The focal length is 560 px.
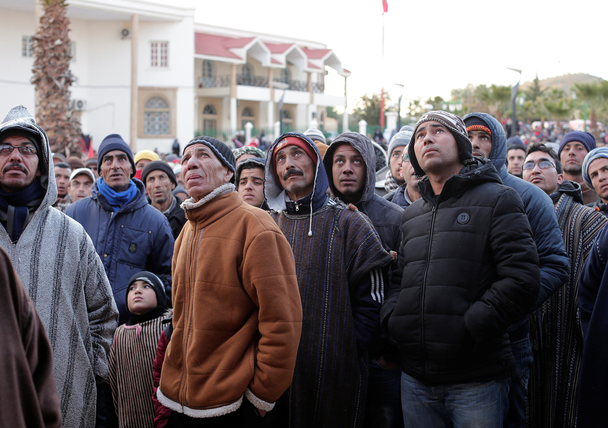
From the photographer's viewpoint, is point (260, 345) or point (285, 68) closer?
point (260, 345)

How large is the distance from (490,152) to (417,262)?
4.45 ft

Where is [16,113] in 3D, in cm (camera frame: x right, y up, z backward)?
(-173, 60, -336)

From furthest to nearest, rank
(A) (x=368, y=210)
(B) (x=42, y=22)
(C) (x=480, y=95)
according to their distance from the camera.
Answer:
1. (C) (x=480, y=95)
2. (B) (x=42, y=22)
3. (A) (x=368, y=210)

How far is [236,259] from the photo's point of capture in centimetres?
285

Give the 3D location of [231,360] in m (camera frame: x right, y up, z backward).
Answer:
(-0.36, -0.73, -2.77)

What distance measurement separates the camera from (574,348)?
13.2 ft

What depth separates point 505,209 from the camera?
9.45 ft

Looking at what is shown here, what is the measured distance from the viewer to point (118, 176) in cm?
478

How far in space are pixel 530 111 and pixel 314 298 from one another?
50.5 m

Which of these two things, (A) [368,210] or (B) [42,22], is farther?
(B) [42,22]

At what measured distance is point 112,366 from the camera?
401cm

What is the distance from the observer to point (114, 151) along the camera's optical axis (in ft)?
16.2

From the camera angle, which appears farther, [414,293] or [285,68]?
[285,68]

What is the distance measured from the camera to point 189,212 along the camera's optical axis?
3.01 meters

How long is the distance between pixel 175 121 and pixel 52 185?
30.5 meters

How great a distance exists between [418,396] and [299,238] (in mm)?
1158

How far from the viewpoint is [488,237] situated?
9.46 ft

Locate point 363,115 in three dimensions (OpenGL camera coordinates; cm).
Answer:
(537, 888, -5033)

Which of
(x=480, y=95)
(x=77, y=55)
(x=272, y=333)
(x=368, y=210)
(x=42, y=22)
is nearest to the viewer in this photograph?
(x=272, y=333)

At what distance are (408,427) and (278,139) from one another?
6.24 feet

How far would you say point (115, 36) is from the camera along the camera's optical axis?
3147 centimetres

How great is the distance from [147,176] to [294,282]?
3709 mm
